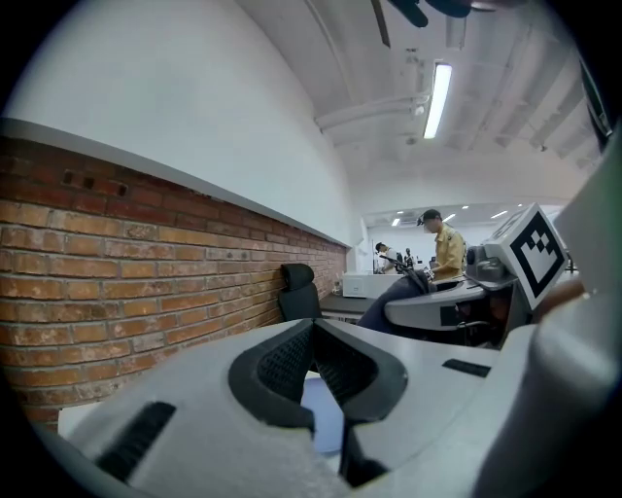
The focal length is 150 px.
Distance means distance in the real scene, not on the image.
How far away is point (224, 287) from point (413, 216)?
14.632 ft

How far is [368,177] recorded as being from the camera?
2.81 metres

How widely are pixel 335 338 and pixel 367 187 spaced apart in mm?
3286

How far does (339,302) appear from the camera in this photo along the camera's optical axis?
4.567 ft

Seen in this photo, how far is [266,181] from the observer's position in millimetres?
668

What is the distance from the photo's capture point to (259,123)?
60.3 cm

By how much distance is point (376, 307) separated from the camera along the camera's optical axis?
15.2 cm

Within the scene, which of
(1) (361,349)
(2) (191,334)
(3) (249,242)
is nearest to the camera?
(1) (361,349)

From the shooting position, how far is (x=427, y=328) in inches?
4.13

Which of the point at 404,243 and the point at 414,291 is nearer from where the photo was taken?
the point at 414,291

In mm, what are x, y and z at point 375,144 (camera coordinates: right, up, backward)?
(1165, 1872, -2202)

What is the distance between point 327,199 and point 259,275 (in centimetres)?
109.8

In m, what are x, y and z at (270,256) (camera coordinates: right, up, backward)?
(-0.244, -0.049, -0.874)

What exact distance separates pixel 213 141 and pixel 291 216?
21.44 inches

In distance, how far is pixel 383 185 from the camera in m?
2.71

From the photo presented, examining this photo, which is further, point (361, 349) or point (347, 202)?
point (347, 202)

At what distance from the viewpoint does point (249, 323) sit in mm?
668

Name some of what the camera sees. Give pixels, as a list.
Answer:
- plate (326, 419)
